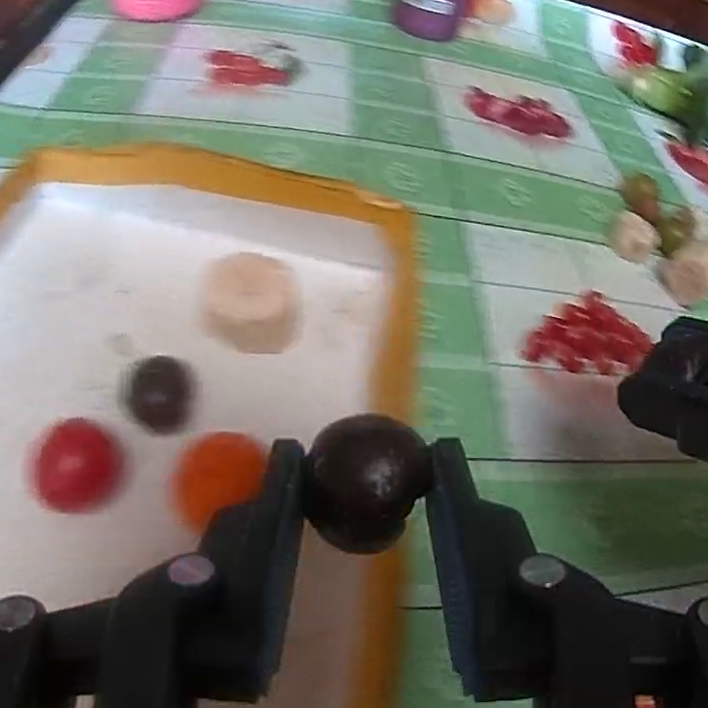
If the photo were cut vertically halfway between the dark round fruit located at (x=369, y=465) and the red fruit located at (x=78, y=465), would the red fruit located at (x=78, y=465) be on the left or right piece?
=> Left.
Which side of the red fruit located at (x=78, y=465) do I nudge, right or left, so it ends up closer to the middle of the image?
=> Left.
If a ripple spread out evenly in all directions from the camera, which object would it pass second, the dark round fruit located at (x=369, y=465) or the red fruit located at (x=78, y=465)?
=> The red fruit.
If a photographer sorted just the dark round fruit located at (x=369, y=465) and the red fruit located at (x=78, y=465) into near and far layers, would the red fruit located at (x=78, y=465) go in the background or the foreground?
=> The background.
